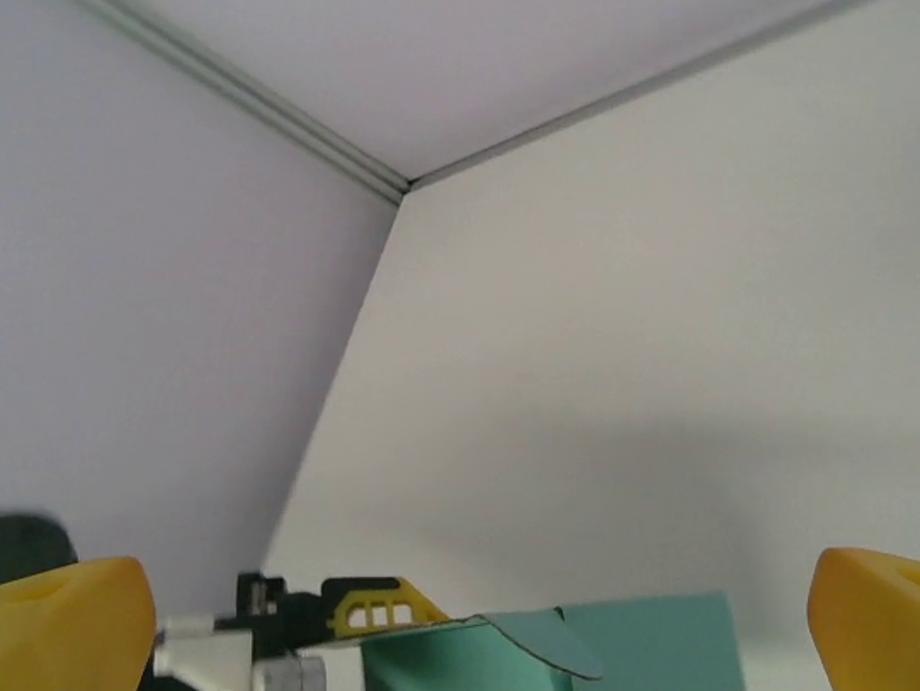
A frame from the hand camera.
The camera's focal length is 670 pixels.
Query: Can the camera see the box right now?
Result: yes
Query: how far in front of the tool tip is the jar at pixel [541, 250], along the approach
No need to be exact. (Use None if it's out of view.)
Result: None
